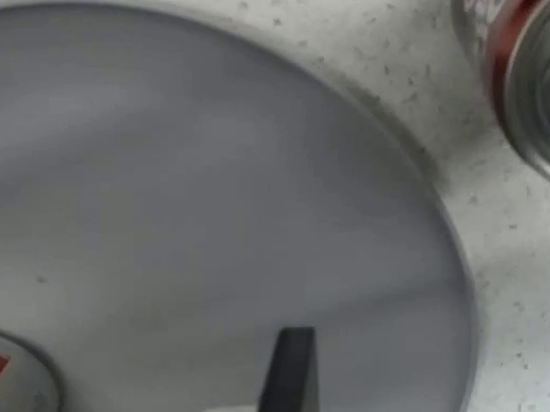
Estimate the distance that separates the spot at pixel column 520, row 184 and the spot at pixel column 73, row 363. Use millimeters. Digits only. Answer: 193
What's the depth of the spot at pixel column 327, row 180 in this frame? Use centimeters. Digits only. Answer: 28.2
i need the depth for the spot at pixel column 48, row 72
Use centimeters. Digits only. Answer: 27.6
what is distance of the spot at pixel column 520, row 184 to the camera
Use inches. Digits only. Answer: 11.0
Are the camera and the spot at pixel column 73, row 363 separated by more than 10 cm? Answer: Yes
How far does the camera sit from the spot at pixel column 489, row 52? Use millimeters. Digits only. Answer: 173
